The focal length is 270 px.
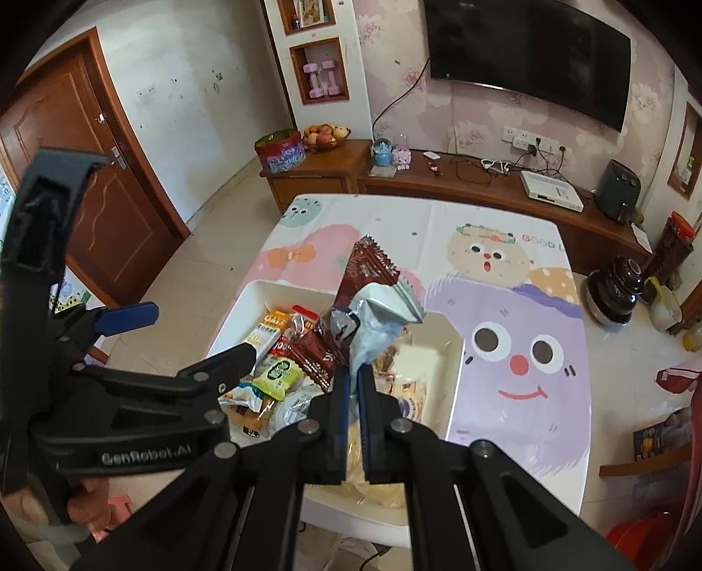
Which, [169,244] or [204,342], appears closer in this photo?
[204,342]

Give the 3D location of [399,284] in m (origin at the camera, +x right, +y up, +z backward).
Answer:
(0.021, 0.008, -0.118)

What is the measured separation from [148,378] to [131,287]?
2.228 m

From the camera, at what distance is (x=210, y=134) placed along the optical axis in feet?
5.756

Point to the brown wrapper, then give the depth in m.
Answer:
[351,316], 0.118 m

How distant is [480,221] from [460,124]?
3.415 feet

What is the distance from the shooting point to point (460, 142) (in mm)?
1219

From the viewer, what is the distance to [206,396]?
0.092 m

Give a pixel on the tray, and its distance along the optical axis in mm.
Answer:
(239,308), 372 mm

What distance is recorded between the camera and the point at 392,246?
0.501 meters

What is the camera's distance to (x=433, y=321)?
0.323 meters

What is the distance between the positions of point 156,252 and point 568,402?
97.56 inches

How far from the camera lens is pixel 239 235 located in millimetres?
1717

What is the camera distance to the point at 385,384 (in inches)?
13.01

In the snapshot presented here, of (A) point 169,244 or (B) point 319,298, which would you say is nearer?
(B) point 319,298

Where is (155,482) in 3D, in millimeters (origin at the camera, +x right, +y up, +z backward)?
(-882, -810, -749)

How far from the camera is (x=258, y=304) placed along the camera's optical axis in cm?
40.8

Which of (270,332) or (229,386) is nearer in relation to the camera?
(229,386)

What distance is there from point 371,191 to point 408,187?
0.196m
